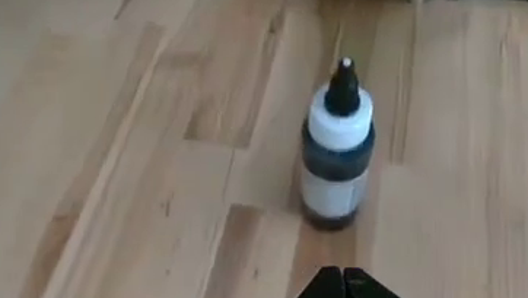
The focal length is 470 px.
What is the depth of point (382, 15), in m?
0.364
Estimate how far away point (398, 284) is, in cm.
26.4
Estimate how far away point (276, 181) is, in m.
0.294
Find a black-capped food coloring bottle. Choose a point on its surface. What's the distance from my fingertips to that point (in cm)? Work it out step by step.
Where the fingertips would meet: pixel (346, 285), depth ~ 10.9 cm
Black-capped food coloring bottle: pixel (340, 124), depth ~ 20.0 cm
Ahead = object depth - fingertip depth = 20.0 - 10.9 = 9.1 cm
Right of the fingertips ~ 0.6 cm
Down from the fingertips ~ -5.2 cm
Distance = sqrt(ahead**2 + right**2 + down**2) = sqrt(9.1**2 + 0.6**2 + (-5.2)**2) = 10.5 cm
